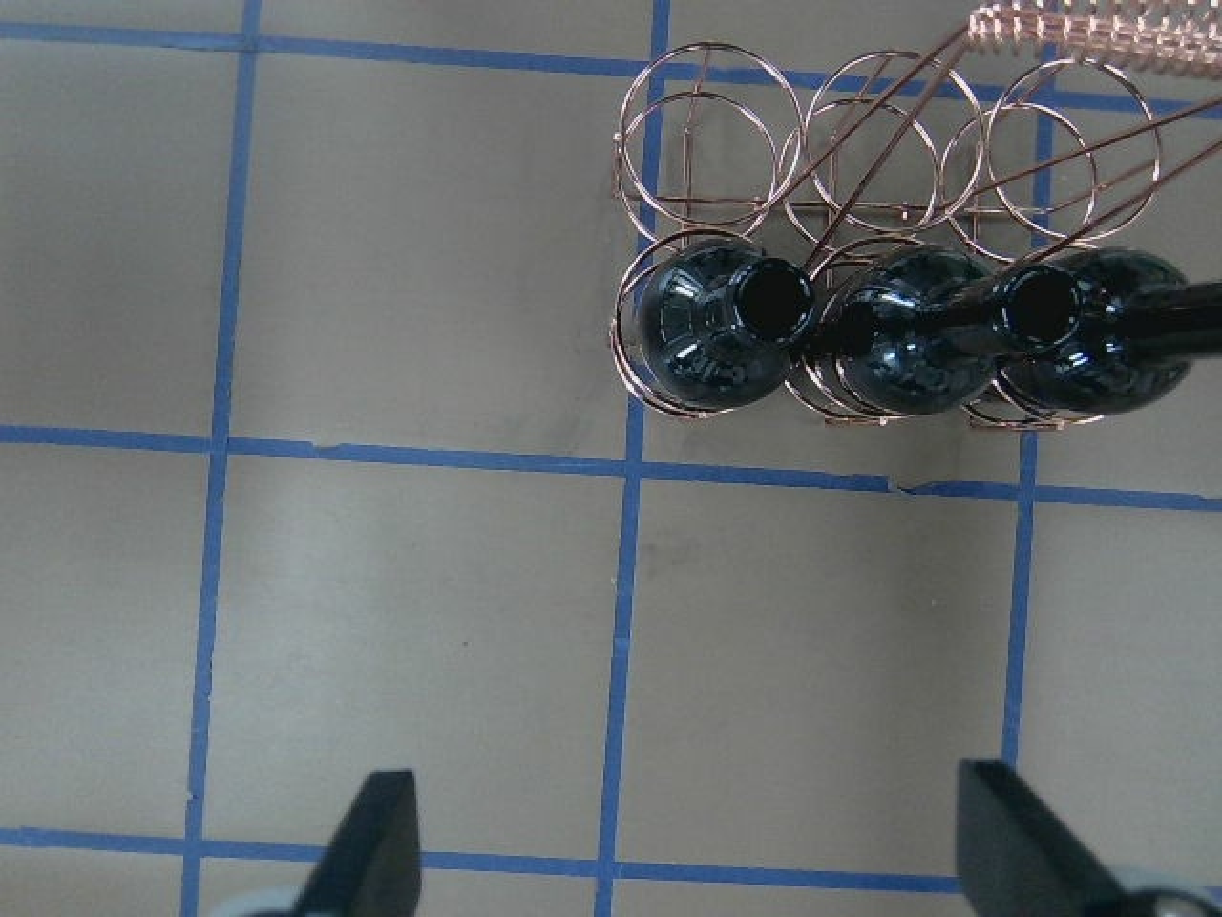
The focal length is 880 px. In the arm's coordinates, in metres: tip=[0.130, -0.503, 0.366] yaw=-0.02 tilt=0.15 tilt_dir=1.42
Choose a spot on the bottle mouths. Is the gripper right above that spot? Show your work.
Bottle mouths: at (776, 304)
Where the gripper would land: (628, 589)
Error right in the picture: about 0.041 m
Error up in the picture: about 0.111 m
Picture right, in the arm's axes = (cos(yaw), sin(yaw)) = (cos(-0.02), sin(-0.02)) = (1.000, -0.020)
Picture up, in the arm's axes = (-sin(yaw), cos(yaw)) = (0.020, 1.000)
Move = error right * picture right + error up * picture up = 0.041 * (1.000, -0.020) + 0.111 * (0.020, 1.000) = (0.043, 0.110) m
New position = tip + move = (0.130, -0.503) + (0.043, 0.110) = (0.173, -0.393) m
Length of the move = sqrt(0.043^2 + 0.110^2) = 0.118 m
Lined up (within 0.02 m)? 0.118 >= 0.02, so no
